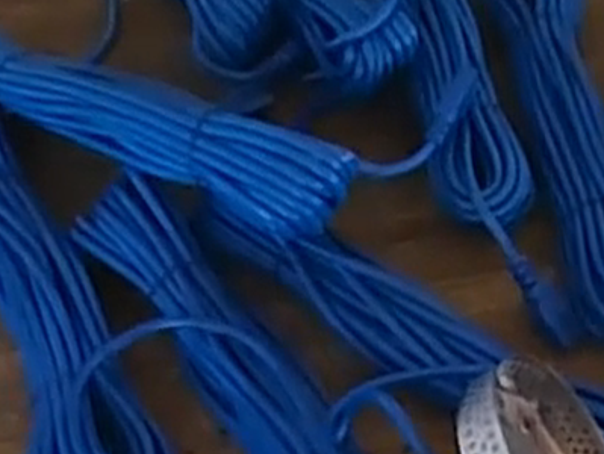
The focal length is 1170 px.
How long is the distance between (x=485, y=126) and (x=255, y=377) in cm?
24.3

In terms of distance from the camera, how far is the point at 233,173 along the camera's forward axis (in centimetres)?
71.6

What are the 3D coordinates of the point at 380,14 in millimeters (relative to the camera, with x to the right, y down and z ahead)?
(55, -144, 816)

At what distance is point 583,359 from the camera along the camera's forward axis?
721 mm

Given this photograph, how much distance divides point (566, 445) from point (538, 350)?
0.325ft

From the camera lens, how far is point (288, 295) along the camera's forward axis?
736 mm

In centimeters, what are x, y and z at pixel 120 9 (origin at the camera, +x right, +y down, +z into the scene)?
(-13.8, -16.6, 95.3)

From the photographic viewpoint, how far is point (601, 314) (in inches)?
27.72

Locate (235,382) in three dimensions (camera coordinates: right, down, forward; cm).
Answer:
(-3.8, 9.0, 68.2)

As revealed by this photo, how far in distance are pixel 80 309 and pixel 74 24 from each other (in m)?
0.31

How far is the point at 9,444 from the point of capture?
0.72 metres

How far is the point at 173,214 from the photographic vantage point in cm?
74.2

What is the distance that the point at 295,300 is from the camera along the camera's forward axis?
2.416ft

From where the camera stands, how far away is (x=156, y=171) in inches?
29.46

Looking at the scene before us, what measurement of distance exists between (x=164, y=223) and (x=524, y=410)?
0.850ft

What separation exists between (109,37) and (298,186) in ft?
0.98

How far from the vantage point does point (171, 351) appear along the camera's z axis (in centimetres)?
74.4

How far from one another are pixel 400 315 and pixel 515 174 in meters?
0.14
